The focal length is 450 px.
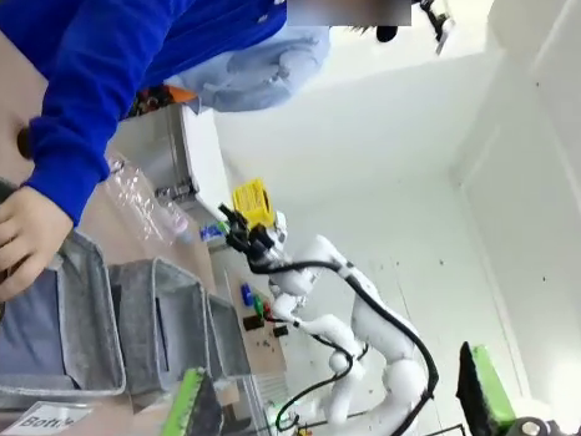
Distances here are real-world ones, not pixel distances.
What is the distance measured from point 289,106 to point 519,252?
189.9 centimetres

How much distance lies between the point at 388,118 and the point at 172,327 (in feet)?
7.570

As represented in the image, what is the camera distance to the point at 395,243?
3701mm

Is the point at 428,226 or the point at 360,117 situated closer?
the point at 360,117

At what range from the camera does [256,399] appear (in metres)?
2.054

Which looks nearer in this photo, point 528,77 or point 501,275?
point 528,77

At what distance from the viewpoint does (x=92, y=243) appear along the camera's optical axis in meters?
0.602

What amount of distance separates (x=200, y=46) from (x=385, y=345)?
2.616ft

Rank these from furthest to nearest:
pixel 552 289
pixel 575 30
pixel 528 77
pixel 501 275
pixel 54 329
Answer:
pixel 501 275
pixel 552 289
pixel 528 77
pixel 575 30
pixel 54 329

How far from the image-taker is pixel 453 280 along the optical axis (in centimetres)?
354.9

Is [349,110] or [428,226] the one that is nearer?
[349,110]

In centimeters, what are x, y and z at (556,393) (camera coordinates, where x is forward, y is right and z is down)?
(265.8, 190.1, 123.2)

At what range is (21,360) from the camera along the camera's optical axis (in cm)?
46.1

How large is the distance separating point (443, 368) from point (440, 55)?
241.7cm

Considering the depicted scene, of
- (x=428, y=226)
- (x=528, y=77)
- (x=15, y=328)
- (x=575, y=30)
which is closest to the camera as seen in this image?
(x=15, y=328)

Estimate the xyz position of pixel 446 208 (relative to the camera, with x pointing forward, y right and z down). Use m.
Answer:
(3.708, 1.337, -0.091)

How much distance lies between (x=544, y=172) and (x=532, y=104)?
1.342ft

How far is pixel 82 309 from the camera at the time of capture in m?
0.605

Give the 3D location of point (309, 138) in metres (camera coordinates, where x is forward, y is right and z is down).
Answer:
(2.945, 0.124, -0.523)

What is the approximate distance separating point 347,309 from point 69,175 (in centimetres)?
334.4

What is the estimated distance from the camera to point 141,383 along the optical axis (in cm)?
64.1

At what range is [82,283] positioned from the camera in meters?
0.617

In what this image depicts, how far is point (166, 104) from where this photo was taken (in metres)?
1.577
